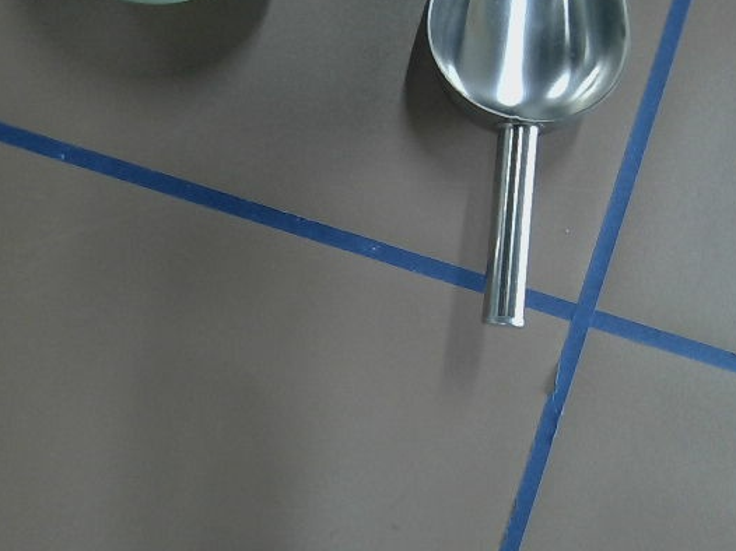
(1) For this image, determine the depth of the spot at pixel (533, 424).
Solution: 34.7 cm from the camera.
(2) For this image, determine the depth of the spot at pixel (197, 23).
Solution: 34.0 cm from the camera.
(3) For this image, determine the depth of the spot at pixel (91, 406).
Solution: 34.0 cm from the camera.
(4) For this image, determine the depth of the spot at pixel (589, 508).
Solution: 34.8 cm from the camera.
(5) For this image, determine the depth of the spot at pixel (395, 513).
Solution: 34.5 cm from the camera.
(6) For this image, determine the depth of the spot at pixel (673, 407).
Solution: 34.9 cm from the camera.
